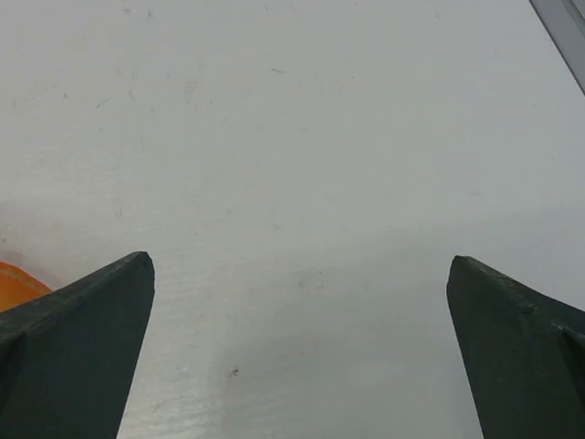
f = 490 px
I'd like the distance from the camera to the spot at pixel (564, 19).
The camera sees the spot at pixel (564, 19) at a depth of 13.3 inches.
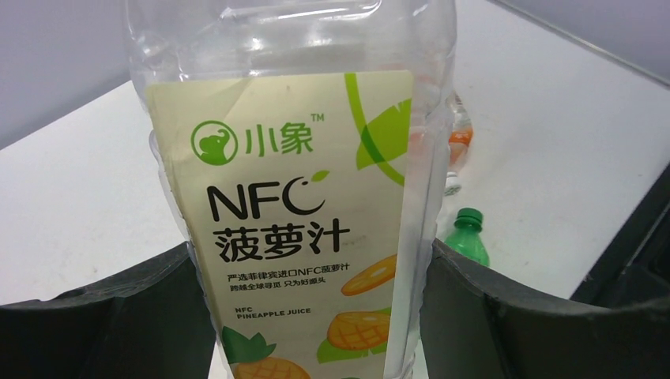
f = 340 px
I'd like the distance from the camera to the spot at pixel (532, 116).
The camera sees the spot at pixel (532, 116) at a depth of 20.7 inches.
